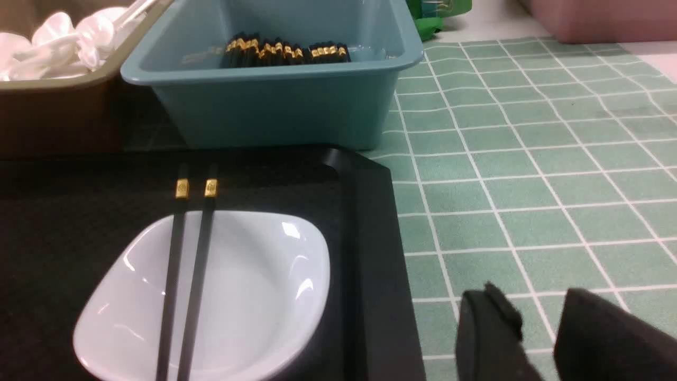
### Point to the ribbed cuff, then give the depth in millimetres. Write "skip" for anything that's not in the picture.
skip

### I'd like the distance from the camera to the spot at <108, 215>. Give it in millimetres.
363 mm

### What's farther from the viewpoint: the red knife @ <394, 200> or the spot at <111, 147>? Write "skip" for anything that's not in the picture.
skip

